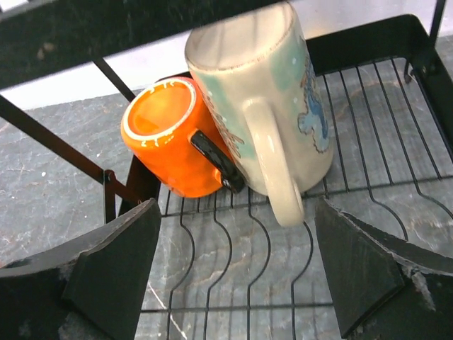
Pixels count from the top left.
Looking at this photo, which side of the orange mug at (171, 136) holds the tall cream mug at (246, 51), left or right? right
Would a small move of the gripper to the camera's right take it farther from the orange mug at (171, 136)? yes
